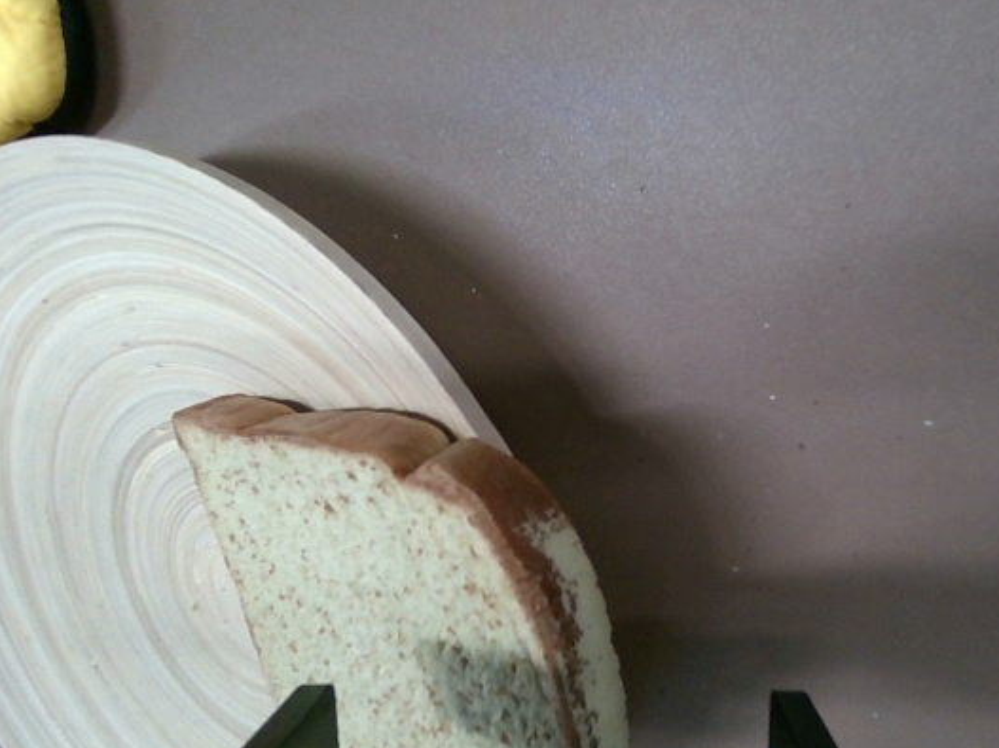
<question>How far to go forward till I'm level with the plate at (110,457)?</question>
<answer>9.4cm forward.</answer>
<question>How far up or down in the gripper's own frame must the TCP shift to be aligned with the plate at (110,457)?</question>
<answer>It's 4.3cm up.</answer>
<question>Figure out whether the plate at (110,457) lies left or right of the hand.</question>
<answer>Hmm, left.</answer>
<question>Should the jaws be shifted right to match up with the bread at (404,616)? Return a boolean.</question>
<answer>False</answer>
